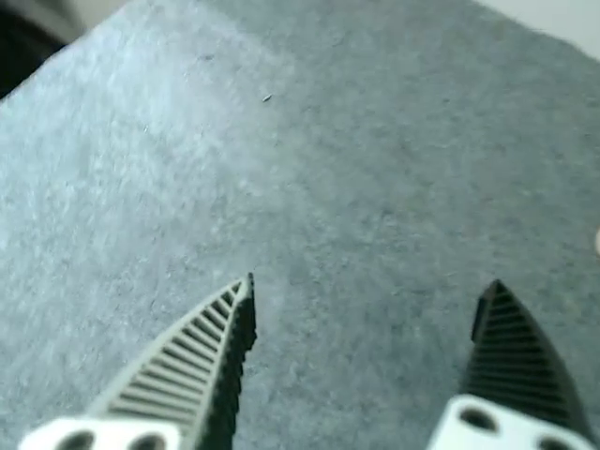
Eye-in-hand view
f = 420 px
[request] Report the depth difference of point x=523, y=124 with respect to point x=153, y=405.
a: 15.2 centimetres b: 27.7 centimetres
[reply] b
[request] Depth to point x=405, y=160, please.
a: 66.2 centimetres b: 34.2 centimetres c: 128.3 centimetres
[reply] b
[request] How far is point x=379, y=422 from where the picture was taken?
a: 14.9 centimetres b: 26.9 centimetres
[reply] b
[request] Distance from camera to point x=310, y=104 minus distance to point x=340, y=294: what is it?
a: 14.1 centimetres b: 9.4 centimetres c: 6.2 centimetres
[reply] c
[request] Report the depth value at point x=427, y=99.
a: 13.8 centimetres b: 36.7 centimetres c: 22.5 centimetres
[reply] b
